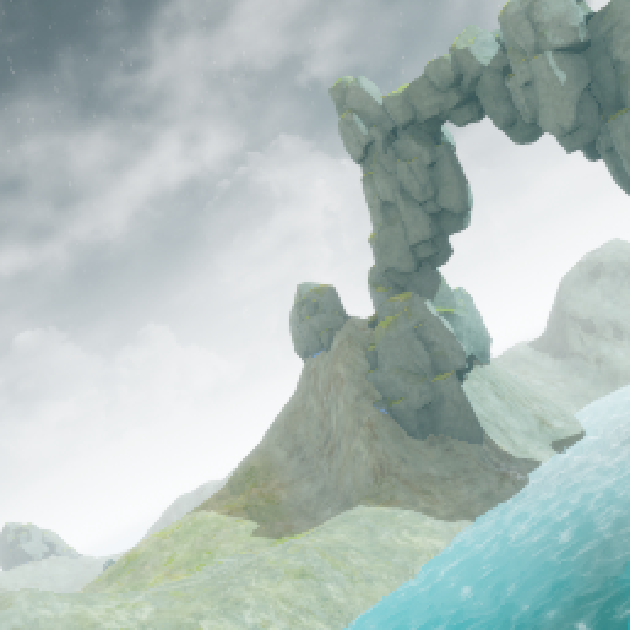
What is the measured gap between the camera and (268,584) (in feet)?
119

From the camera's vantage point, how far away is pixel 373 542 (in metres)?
41.3

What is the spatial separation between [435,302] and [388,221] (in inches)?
265

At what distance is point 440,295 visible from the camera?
58.5m

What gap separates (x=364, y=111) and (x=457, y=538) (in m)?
31.7

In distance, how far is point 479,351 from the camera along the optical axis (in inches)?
2378

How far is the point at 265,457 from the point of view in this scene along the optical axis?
190ft

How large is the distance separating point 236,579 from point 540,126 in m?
33.9

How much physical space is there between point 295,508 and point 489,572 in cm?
1670

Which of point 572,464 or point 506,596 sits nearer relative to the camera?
point 506,596

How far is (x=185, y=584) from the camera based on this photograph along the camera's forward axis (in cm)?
3942

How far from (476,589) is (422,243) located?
91.3 feet

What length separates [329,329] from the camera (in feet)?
195

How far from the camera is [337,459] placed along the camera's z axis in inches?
2099

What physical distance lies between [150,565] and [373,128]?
34021mm

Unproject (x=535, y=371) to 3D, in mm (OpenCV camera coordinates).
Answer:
(21980, 6164, 79448)

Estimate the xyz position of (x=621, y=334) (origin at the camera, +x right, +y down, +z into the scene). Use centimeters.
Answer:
(2970, 247, 7809)

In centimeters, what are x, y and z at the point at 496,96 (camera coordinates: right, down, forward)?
(1160, -1359, 5375)

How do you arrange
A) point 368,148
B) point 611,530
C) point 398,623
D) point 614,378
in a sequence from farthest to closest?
1. point 614,378
2. point 368,148
3. point 611,530
4. point 398,623

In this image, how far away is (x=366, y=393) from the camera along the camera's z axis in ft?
178

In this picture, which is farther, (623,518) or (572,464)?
(572,464)

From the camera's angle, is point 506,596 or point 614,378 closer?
point 506,596

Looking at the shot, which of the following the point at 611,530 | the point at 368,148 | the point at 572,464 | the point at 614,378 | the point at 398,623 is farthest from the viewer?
the point at 614,378
